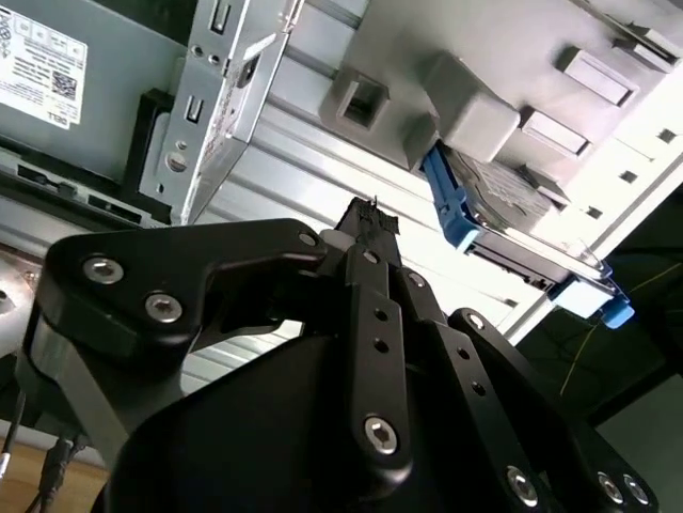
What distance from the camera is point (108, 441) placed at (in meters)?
0.064

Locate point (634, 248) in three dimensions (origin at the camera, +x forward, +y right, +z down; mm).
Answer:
(1138, 802, -16)

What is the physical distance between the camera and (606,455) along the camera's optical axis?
0.086m

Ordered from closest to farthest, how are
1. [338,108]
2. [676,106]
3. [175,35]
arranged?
[175,35]
[338,108]
[676,106]

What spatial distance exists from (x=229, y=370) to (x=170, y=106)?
1.314ft

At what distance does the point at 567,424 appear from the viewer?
9.0 cm

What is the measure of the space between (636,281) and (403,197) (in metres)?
1.336

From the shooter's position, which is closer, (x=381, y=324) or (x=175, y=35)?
(x=381, y=324)

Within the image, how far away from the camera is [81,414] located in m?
0.069

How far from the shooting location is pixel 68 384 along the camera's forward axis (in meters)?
0.071

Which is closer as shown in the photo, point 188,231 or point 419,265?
point 188,231

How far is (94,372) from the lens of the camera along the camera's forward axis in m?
0.066

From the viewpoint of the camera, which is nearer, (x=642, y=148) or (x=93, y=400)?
(x=93, y=400)

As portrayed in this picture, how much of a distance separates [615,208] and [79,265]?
0.425 metres

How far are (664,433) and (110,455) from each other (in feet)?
6.438

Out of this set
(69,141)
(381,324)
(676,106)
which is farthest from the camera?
(676,106)

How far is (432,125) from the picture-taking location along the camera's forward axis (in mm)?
312

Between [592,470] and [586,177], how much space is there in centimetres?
34.3

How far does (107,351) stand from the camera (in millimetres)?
68

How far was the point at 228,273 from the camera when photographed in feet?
0.300

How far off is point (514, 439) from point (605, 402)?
199.0 centimetres

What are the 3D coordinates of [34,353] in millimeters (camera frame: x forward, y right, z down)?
(77, -56, 18)

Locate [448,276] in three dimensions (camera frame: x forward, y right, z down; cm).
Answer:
(42.6, 11.0, 2.2)
